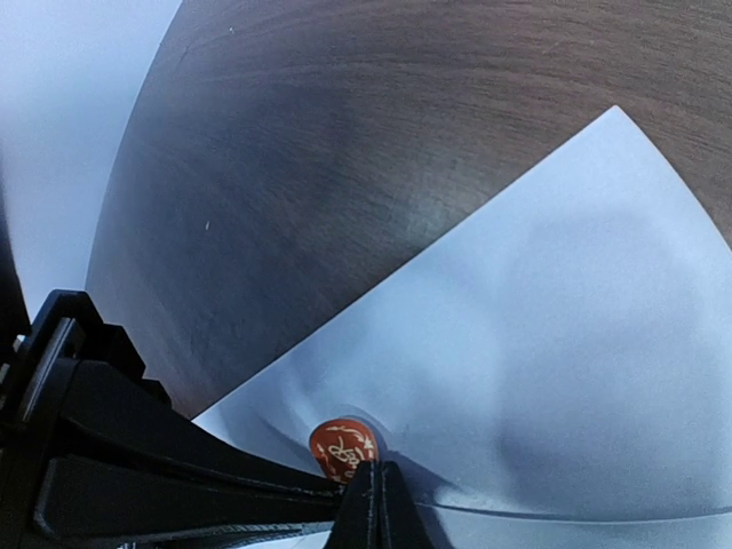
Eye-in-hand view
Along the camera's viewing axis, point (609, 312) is 2.7 inches out.
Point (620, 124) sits 2.7 inches from the camera.
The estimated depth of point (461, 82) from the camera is 3.9 inches.
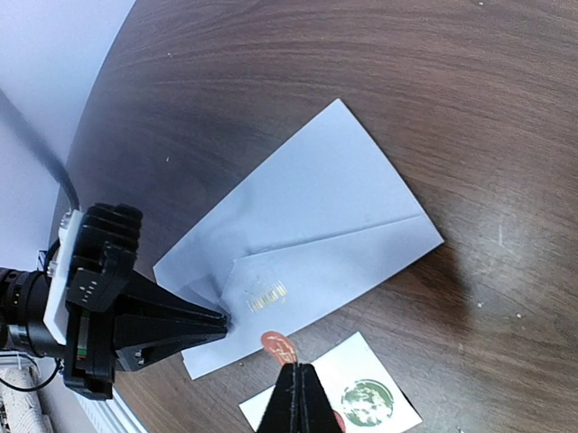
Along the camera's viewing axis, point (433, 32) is 6.4 inches out.
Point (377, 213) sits 6.6 inches from the camera.
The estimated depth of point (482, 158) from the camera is 5.6 inches.
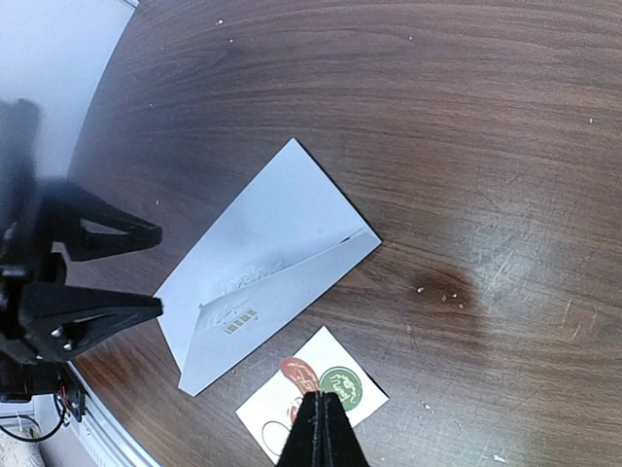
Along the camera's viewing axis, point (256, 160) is 10.7 inches out.
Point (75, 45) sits 19.0 inches from the camera.
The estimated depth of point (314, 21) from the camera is 10.7 inches.
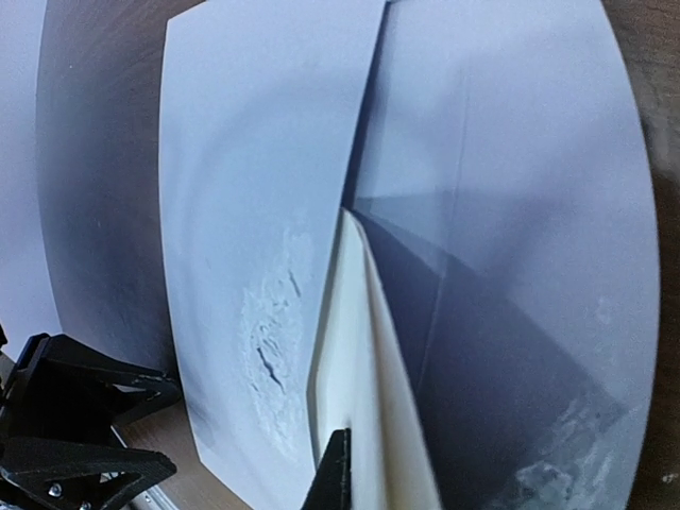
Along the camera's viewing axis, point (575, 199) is 2.1 inches out.
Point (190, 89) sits 4.2 inches from the camera.
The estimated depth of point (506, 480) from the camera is 2.7 inches.
